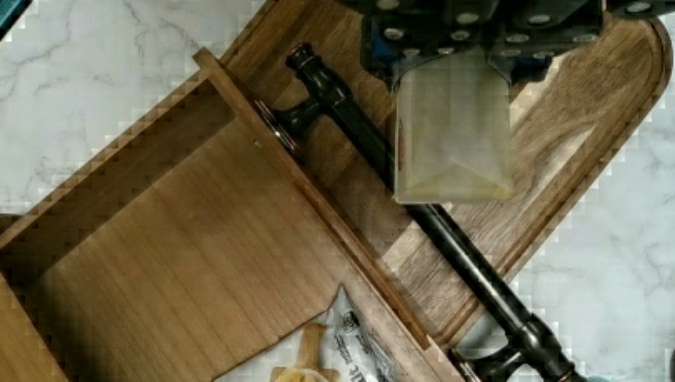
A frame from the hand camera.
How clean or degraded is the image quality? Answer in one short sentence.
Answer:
The image is somewhat degraded, with blocky artifacts visible along edges and on the pale surface.
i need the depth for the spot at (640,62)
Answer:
41.4 centimeters
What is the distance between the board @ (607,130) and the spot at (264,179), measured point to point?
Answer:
28.5 centimeters
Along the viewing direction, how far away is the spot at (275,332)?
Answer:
42.3 centimeters
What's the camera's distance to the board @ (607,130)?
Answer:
41.4 centimeters
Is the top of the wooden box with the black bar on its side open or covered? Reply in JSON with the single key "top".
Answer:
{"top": "open"}
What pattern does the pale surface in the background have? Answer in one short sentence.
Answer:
It has grey, marble-like veins on a whitish background.
